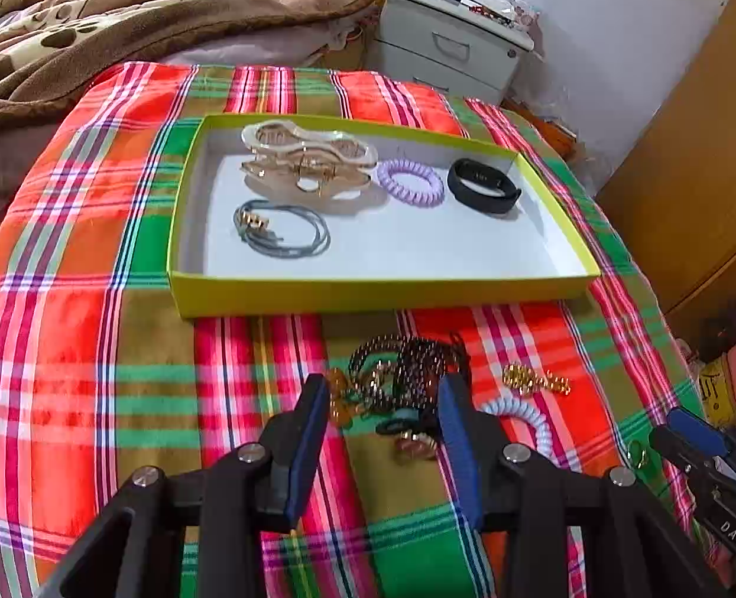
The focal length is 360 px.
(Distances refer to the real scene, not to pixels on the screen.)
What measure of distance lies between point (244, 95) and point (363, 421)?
307 millimetres

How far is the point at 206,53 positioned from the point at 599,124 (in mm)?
1366

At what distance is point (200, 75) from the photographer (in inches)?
11.64

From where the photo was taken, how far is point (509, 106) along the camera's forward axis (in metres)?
1.007

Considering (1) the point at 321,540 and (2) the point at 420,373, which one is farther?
(2) the point at 420,373

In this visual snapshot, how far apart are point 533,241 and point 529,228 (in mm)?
16

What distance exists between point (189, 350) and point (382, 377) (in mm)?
96

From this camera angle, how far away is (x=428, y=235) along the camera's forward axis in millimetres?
245

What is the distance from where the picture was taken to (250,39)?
46.3 centimetres

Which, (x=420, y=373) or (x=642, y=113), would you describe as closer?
(x=420, y=373)

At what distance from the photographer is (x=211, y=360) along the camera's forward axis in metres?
0.161

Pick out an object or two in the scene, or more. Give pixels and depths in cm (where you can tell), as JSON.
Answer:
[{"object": "brown blanket", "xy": [91, 19]}, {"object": "lilac spiral hair tie", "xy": [410, 182]}, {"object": "yellow-green tray", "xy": [375, 292], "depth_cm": 17.9}, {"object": "black band", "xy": [485, 185]}]

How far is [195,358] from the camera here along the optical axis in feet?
0.523

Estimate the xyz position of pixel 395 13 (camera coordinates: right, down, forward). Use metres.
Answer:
(0.061, -0.719, 0.709)

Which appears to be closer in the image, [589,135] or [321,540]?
[321,540]

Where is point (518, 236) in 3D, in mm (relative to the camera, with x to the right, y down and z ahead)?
(123, -51, 277)

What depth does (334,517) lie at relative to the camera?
13.6cm

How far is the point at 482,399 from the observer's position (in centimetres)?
18.8
